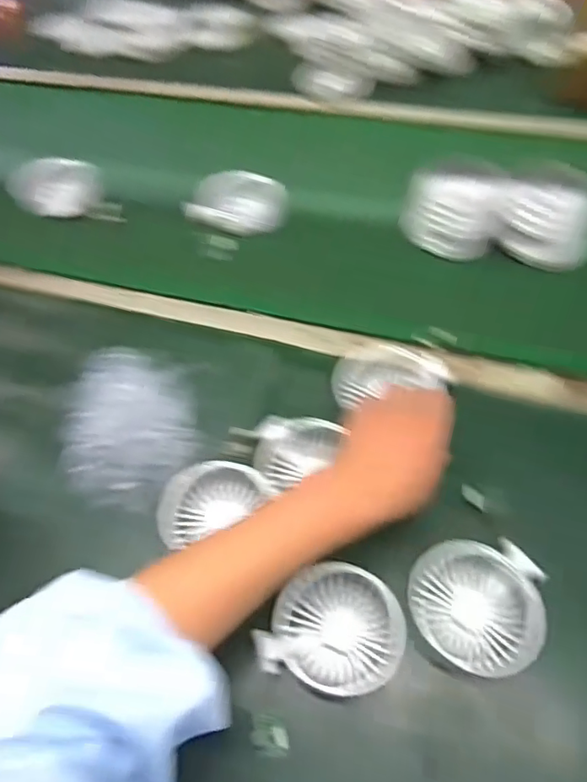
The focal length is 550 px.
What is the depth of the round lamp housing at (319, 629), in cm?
42.4
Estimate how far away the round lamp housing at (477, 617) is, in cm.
42.7
